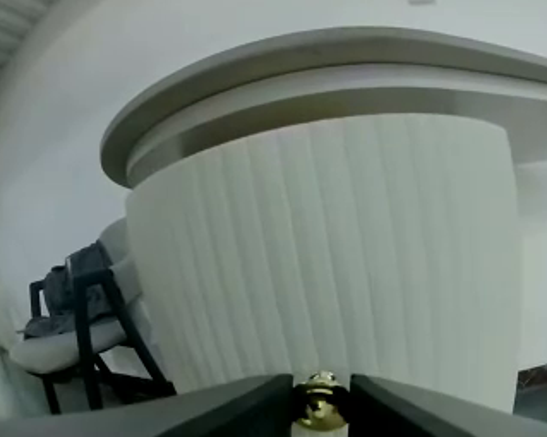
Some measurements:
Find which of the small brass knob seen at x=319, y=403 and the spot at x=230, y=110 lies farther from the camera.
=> spot at x=230, y=110
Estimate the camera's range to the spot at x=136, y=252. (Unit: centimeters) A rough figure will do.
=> 15
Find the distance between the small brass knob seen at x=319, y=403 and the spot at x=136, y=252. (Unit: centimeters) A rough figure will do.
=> 13
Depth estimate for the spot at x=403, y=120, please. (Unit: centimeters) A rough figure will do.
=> 10
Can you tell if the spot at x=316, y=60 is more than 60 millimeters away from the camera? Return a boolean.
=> true
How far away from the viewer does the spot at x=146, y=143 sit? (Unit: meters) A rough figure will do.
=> 0.17
